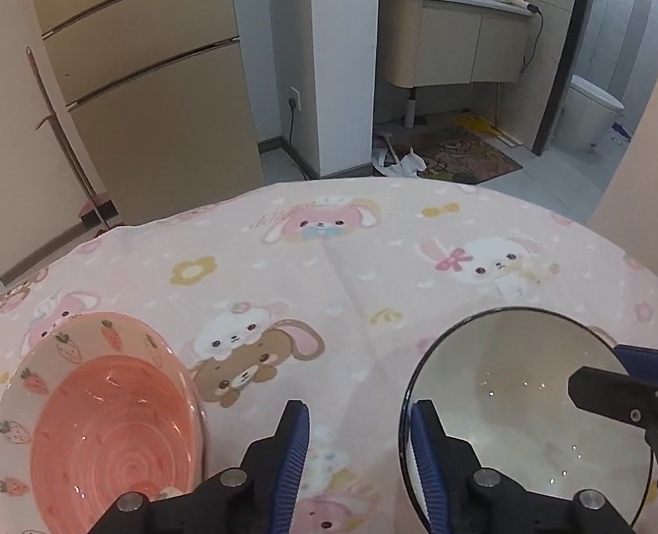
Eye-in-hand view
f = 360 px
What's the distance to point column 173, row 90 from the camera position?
86.0 centimeters
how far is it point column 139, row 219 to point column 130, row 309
102.4 centimeters
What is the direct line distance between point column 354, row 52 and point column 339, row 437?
125.3 centimeters
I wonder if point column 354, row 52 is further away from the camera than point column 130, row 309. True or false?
true
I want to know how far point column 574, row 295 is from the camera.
21.6 centimeters
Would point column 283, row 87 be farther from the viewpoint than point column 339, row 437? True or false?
true
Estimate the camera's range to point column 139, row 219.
109.6 centimeters
